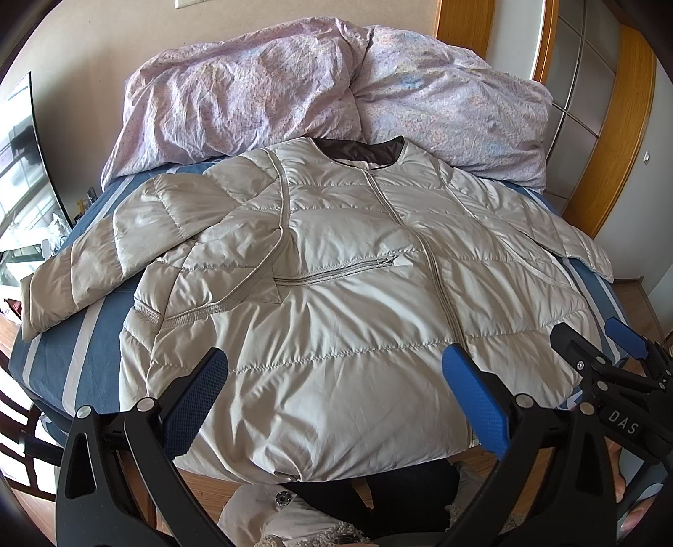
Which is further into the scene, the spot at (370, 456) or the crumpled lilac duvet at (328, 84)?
the crumpled lilac duvet at (328, 84)
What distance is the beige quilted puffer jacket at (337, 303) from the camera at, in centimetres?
about 22.1 centimetres
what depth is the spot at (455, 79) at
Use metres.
about 0.409 metres
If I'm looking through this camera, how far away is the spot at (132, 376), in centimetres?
about 15.1 centimetres
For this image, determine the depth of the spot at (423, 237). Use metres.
about 0.284 metres
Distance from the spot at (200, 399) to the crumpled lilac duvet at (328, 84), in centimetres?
about 54.8 centimetres
